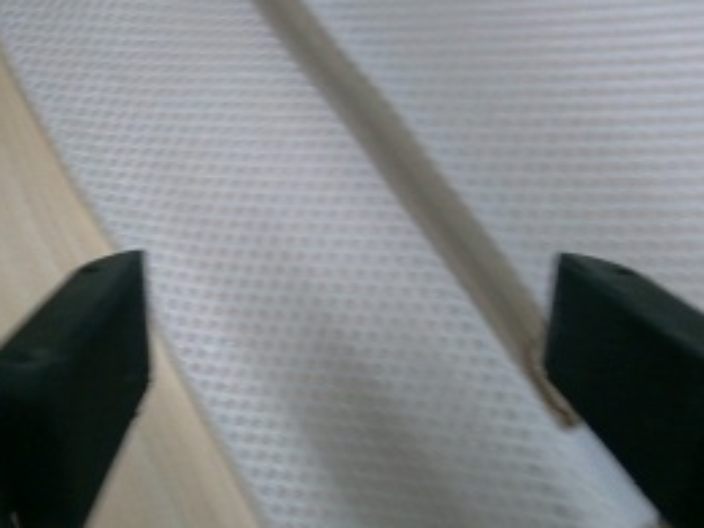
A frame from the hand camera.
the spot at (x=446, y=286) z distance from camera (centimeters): 15.4
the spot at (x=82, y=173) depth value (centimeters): 16.8
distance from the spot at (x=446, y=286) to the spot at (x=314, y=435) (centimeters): 5.1
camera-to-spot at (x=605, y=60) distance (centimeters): 16.3
